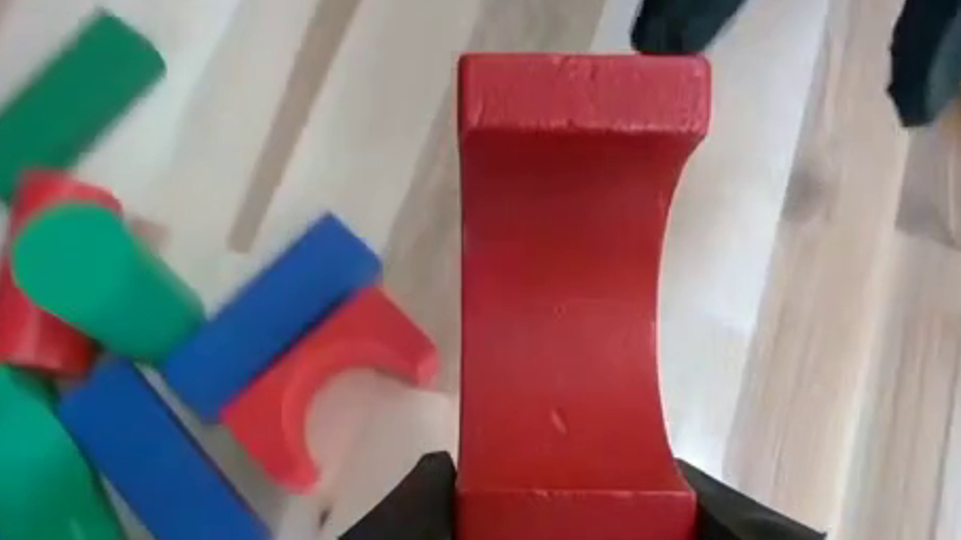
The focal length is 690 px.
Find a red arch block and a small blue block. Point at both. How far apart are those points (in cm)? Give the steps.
Red arch block: pixel (30, 342), depth: about 20.0 cm
Small blue block: pixel (327, 267), depth: about 22.4 cm
Difference across the image: about 8.5 cm
Depth difference = 22.4 - 20.0 = 2.4 cm
Straight-line distance = sqrt(difference across the image^2 + depth difference^2) = sqrt(8.5^2 + 2.4^2) = 8.8 cm
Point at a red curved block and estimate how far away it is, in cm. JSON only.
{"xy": [581, 128], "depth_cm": 8.0}
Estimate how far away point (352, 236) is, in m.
0.227
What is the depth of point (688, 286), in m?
0.248
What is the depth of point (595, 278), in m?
0.096
